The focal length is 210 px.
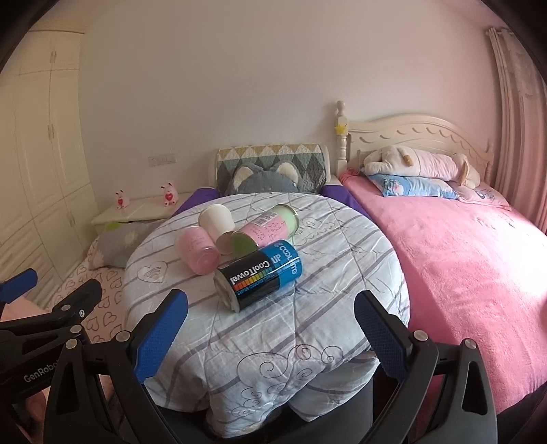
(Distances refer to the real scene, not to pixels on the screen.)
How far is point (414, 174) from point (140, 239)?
172.8 cm

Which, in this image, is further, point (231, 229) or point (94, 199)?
point (94, 199)

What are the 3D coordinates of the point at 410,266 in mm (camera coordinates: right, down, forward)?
(446, 101, 555)

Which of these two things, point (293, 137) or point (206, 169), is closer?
point (293, 137)

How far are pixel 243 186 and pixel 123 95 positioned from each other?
134.9 centimetres

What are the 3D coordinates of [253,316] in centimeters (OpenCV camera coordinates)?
(-2.1, 10.7, 26.1)

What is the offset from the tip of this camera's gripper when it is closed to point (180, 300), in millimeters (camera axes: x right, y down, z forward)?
(-50, 0, -24)

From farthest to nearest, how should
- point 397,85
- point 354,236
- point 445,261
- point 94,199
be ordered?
point 94,199 → point 397,85 → point 445,261 → point 354,236

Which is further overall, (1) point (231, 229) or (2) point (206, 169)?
(2) point (206, 169)

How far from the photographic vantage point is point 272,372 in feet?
0.67

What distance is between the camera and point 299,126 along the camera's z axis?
1279 mm

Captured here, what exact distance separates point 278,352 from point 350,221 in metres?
0.35

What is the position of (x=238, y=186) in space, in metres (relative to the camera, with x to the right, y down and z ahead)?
(-0.175, -0.266, 1.158)

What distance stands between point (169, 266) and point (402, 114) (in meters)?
1.66

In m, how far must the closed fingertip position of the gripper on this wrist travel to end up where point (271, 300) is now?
0.17

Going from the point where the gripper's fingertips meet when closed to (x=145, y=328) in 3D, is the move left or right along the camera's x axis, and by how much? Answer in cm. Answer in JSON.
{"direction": "left", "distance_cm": 5.4}

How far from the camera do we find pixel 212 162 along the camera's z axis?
1.25 m

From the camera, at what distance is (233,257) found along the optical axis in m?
0.38

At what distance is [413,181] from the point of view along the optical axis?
1048 mm

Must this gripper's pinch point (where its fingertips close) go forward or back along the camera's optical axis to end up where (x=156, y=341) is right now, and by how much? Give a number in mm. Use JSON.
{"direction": "back", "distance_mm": 56}

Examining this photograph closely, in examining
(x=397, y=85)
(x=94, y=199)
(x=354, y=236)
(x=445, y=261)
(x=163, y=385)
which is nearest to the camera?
(x=163, y=385)

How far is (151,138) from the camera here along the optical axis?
132.9 cm

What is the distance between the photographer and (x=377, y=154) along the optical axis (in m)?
1.19

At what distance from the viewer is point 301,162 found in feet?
3.97

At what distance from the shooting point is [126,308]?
28.0 centimetres

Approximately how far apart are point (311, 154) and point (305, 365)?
3.981 ft

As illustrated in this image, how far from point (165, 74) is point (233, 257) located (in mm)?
1554
